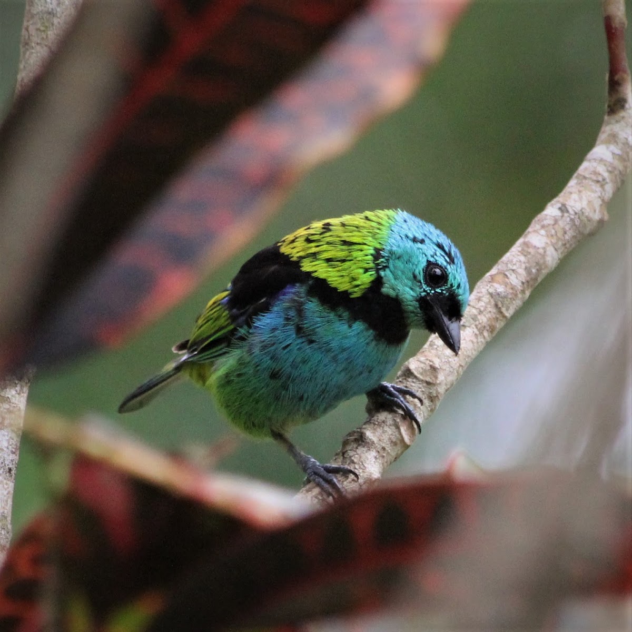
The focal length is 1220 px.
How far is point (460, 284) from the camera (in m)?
0.337
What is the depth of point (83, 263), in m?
0.167
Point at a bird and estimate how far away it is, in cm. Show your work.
Location: (320, 327)
Edges: (120, 411), (454, 246)
Apparent size = √((454 - 120)² + (411 - 246)²) = 373 px
True size ≈ 10.7 cm
Distance = focal length × true size / apparent size = 1220 × 10.7 / 373 = 35.0 cm
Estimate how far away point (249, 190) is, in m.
0.168
